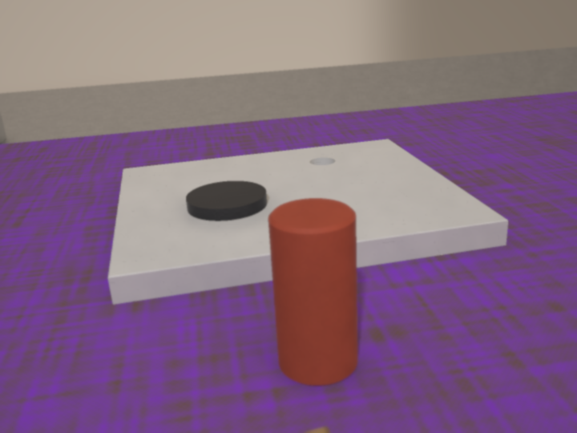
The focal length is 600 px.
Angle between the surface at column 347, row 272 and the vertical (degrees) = 0
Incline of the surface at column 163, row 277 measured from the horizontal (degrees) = 90
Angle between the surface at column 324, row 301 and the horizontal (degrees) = 90
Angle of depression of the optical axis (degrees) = 22
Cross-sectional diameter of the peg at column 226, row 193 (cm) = 4
